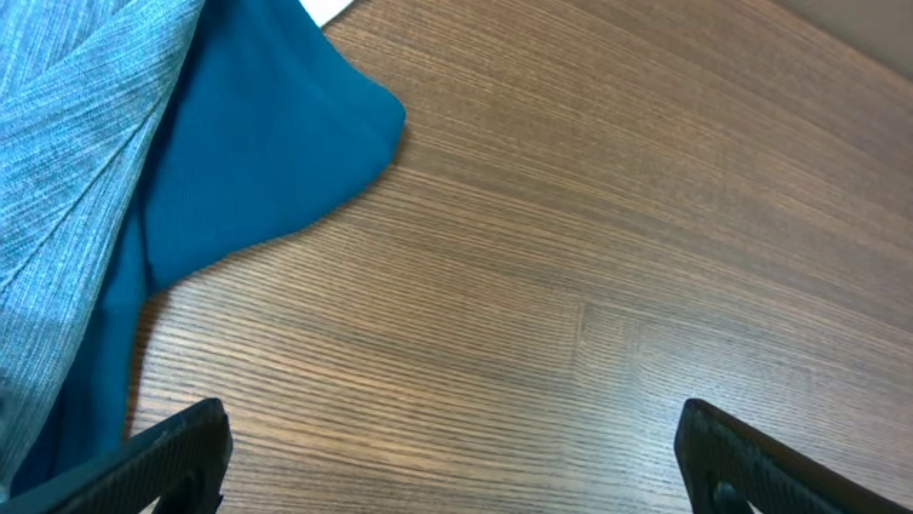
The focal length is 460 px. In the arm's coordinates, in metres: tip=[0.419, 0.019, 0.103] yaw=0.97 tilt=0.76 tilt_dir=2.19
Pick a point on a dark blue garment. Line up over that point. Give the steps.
Dark blue garment: pixel (277, 136)
Going straight down, the gripper lands at: (371, 396)
Gap right in the image ≈ -0.049 m
Gap up in the image ≈ 0.109 m
Image right, in the arm's axes = (cos(yaw), sin(yaw)) = (cos(0.97), sin(0.97)) = (0.565, 0.825)
Image up, in the arm's axes = (-sin(yaw), cos(yaw)) = (-0.825, 0.565)
Move = gap right × image right + gap up × image up = -0.049 × (0.565, 0.825) + 0.109 × (-0.825, 0.565) = (-0.118, 0.021) m
New position = tip + move = (0.419, 0.019) + (-0.118, 0.021) = (0.301, 0.040) m
Length of the move = √((-0.118)² + 0.021²) = 0.120 m
Lined up before the move (within 0.02 m)? 0.120 ≥ 0.02, so no
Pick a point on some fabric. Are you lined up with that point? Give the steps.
Fabric: pixel (93, 52)
Going straight down, the gripper lands at: (371, 396)
Gap right in the image ≈ -0.110 m
Gap up in the image ≈ 0.118 m
Image right, in the arm's axes = (cos(yaw), sin(yaw)) = (cos(0.97), sin(0.97)) = (0.565, 0.825)
Image up, in the arm's axes = (-sin(yaw), cos(yaw)) = (-0.825, 0.565)
Move = gap right × image right + gap up × image up = -0.110 × (0.565, 0.825) + 0.118 × (-0.825, 0.565) = (-0.159, -0.024) m
New position = tip + move = (0.419, 0.019) + (-0.159, -0.024) = (0.260, -0.005) m
Length of the move = √((-0.159)² + (-0.024)²) = 0.161 m
Lined up (within 0.02 m)? 0.161 ≥ 0.02, so no
